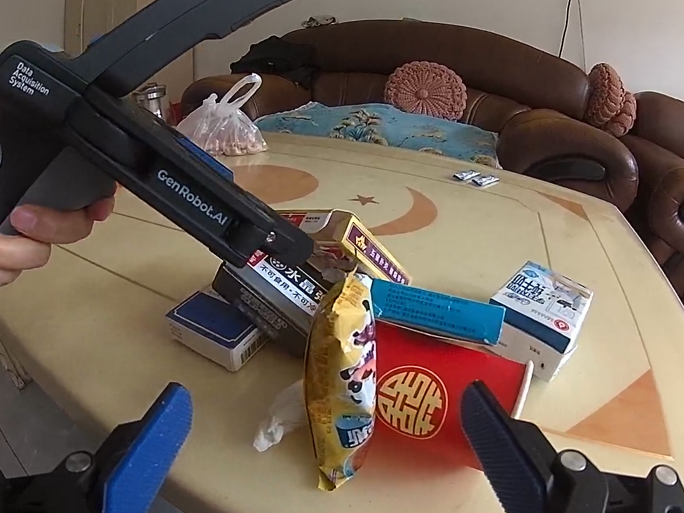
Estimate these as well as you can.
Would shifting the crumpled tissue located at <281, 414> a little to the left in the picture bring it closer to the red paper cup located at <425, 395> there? no
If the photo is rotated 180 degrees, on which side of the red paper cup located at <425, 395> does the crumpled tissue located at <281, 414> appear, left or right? right
